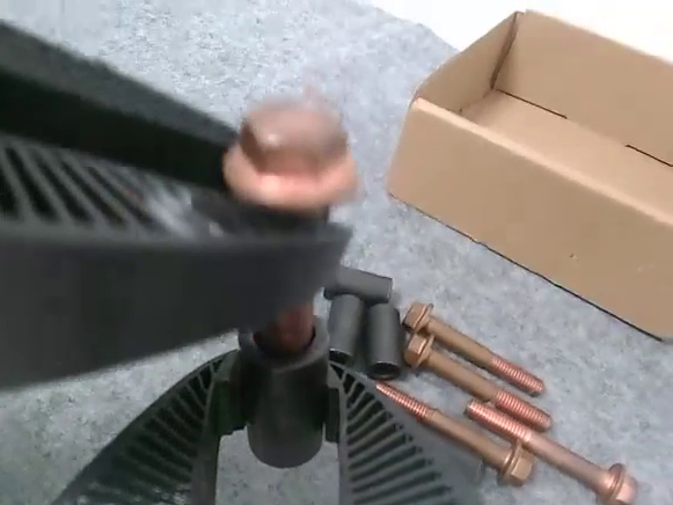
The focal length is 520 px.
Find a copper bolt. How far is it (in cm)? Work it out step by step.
Pixel: (419, 319)
Edges: (408, 310), (543, 384)
Apparent span = √((543 − 408)² + (384 − 310)²) = 154 px
Physical span ≈ 7.5 cm
Depth = focal length × physical span / apparent span = 520 × 7.5 / 154 = 25.3 cm
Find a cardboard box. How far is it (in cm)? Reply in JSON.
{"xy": [535, 196], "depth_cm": 28.3}
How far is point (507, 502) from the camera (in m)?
0.228
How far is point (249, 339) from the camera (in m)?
0.113
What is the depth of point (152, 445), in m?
0.094
